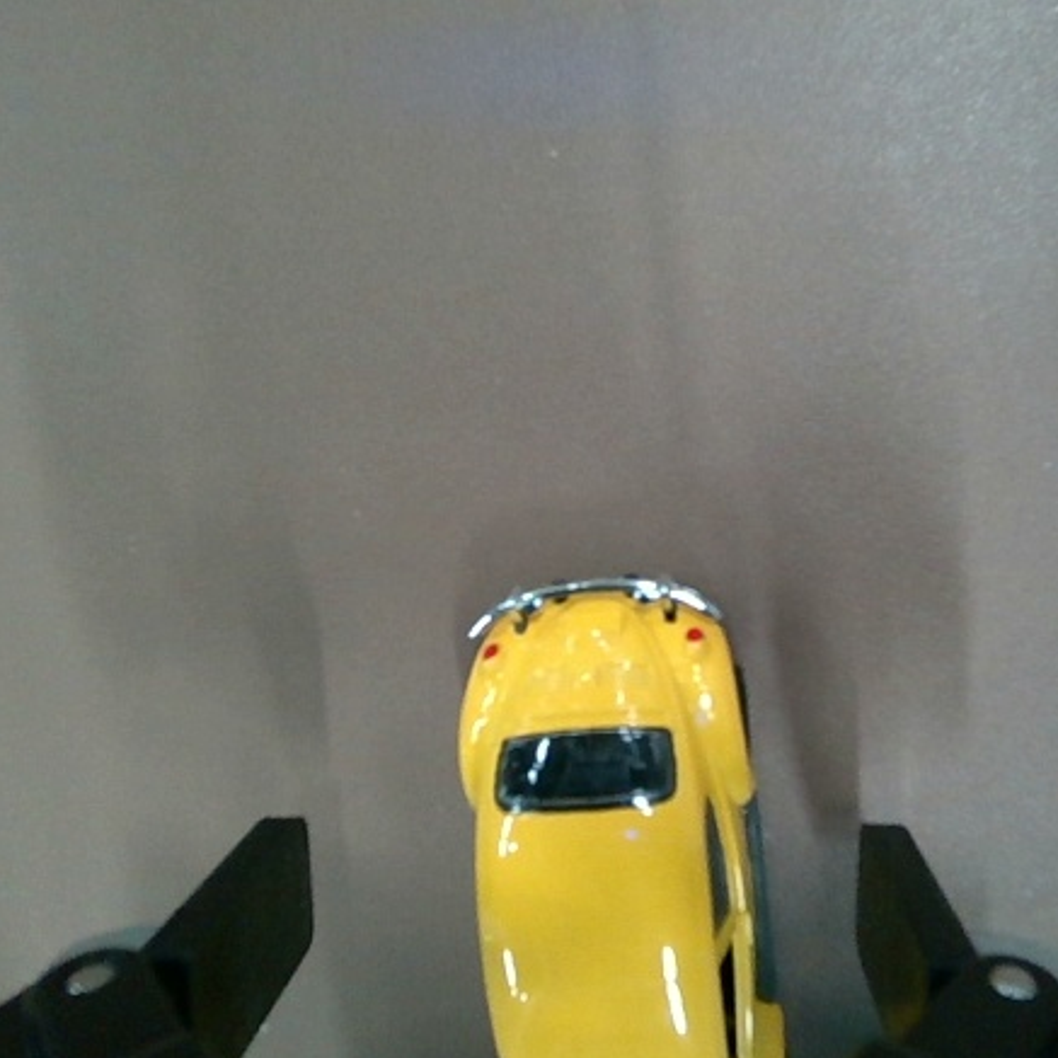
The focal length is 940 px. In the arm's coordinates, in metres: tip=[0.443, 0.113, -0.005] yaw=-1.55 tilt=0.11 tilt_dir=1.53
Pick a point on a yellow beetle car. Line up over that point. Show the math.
Yellow beetle car: at (604, 887)
Where the gripper would land: (592, 846)
Gap right in the image ~ 0.008 m
Gap up in the image ~ 0.012 m, after correcting for the viewing angle (in raw pixels, the point is below the landing spot)
Image right, in the arm's axes = (cos(yaw), sin(yaw)) = (cos(-1.55), sin(-1.55)) = (0.021, -1.000)
Image up, in the arm's axes = (-sin(yaw), cos(yaw)) = (1.000, 0.021)
Move = gap right * image right + gap up * image up = 0.008 * (0.021, -1.000) + 0.012 * (1.000, 0.021) = (0.012, -0.008) m
Goal = tip + move = (0.443, 0.113) + (0.012, -0.008) = (0.455, 0.105) m
Distance to move = sqrt(0.012**2 + (-0.008)**2) = 0.014 m
Lined up already (within 0.02 m)? 0.014 < 0.02, so yes
